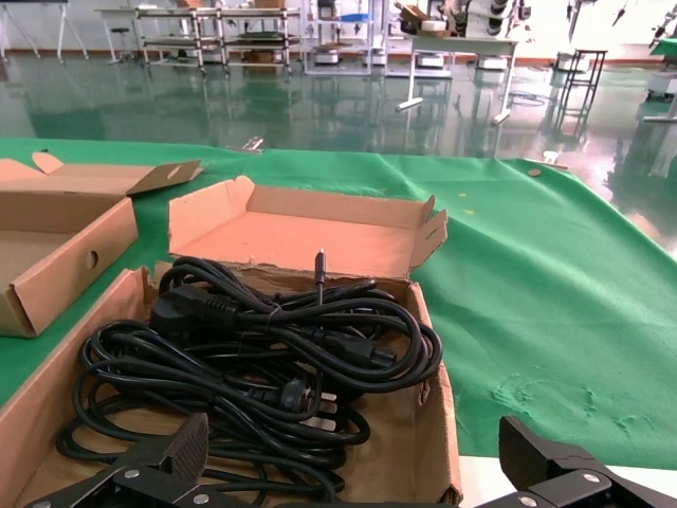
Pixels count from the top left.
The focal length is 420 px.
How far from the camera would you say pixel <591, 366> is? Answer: Pixel <591, 366> sits about 330mm away.
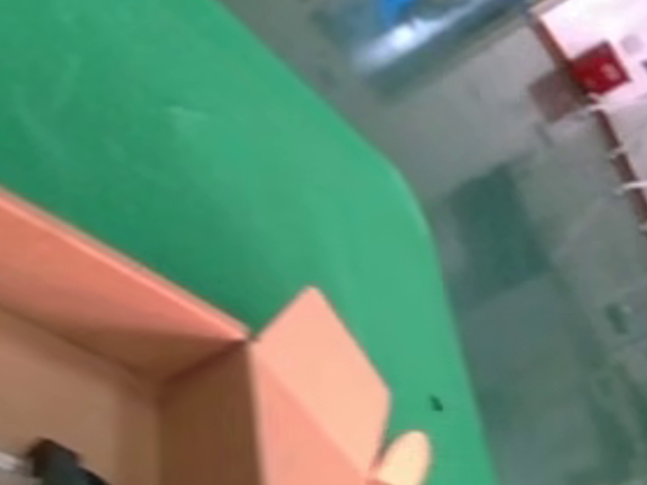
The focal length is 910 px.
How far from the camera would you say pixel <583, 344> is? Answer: Pixel <583, 344> sits about 3607mm away.
